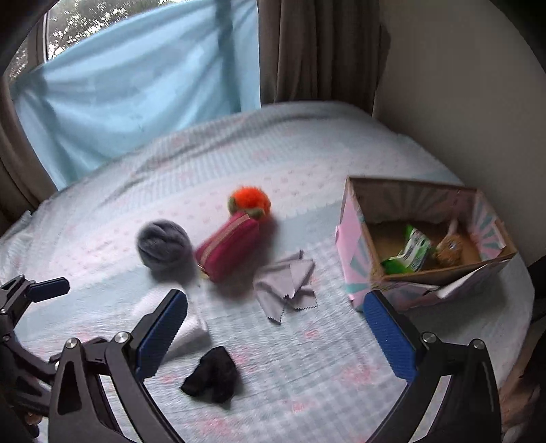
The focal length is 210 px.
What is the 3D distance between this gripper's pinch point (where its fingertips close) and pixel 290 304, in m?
0.145

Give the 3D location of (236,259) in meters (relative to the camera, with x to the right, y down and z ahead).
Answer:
(-0.053, 0.038, 0.299)

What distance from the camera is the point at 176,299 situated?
10.1cm

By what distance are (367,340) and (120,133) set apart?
42.41 inches

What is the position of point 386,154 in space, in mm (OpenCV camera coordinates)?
(317, -223, 502)

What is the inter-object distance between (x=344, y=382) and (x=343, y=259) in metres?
0.171

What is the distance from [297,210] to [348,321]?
210mm

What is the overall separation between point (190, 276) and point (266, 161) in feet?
1.038

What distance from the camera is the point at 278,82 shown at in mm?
657

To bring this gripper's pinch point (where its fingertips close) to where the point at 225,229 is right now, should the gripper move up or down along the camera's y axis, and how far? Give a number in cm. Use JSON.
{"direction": "up", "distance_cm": 4.1}

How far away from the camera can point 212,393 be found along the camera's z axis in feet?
0.596

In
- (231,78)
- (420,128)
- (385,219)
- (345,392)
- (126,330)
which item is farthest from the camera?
(231,78)

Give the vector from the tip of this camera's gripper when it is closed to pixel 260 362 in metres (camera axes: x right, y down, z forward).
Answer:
(-0.017, 0.115, 0.083)

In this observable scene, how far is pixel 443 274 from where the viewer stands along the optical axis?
17.1cm

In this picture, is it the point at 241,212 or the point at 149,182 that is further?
the point at 149,182

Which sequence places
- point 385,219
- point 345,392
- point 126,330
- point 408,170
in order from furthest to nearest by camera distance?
point 408,170 → point 385,219 → point 126,330 → point 345,392

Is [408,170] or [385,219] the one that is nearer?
[385,219]

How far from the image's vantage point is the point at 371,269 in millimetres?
198

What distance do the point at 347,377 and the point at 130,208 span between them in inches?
20.66

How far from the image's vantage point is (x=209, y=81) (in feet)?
2.298

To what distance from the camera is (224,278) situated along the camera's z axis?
0.293 metres

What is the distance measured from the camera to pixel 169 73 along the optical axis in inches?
23.40

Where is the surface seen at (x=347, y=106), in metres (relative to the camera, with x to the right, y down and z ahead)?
(0.302, -0.521, 0.708)

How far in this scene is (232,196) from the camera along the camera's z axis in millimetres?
323

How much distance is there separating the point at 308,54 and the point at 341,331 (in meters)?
0.903

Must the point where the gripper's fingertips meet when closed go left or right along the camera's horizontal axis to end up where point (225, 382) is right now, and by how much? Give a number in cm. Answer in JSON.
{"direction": "left", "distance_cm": 5.6}

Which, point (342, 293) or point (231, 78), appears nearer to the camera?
point (342, 293)
